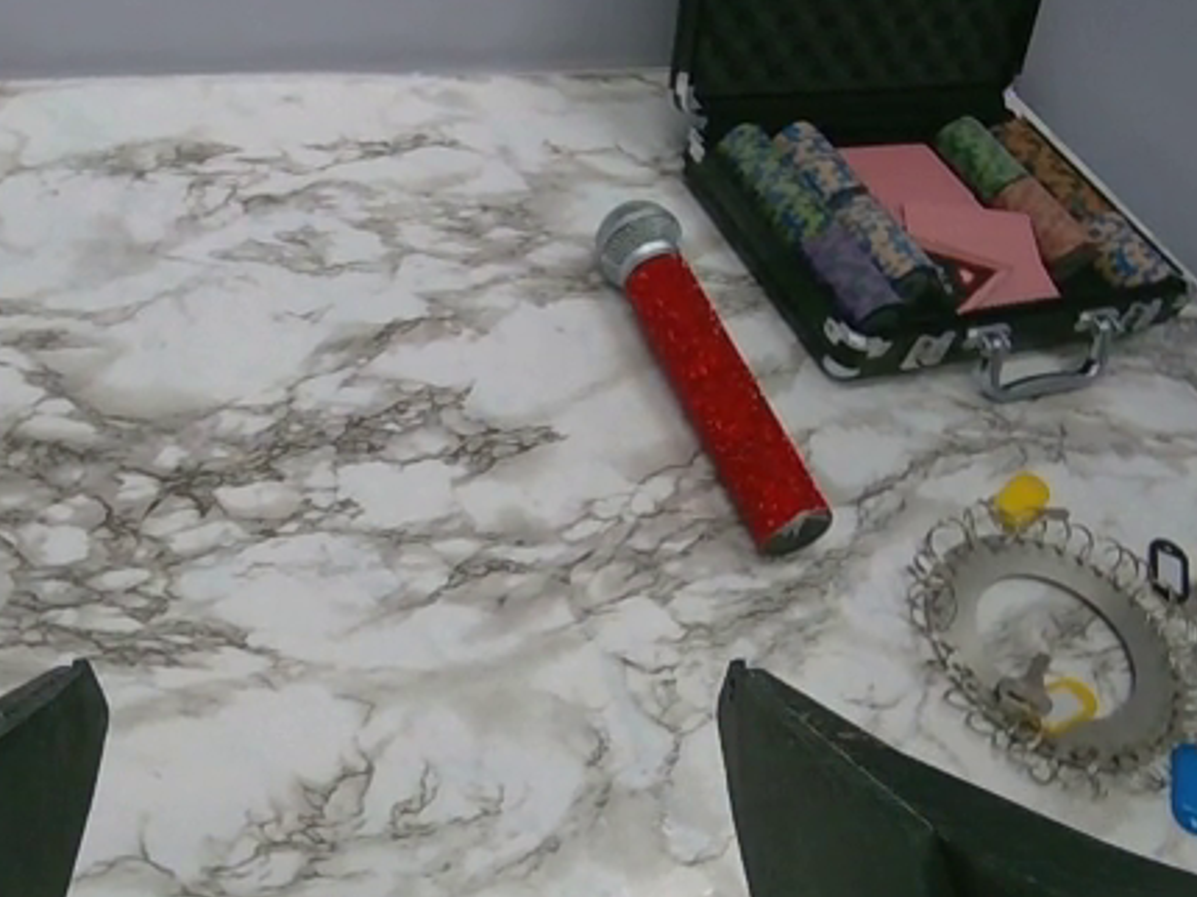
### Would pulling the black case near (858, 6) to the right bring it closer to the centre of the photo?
no

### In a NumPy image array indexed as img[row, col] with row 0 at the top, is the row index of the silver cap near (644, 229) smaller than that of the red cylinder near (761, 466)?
yes

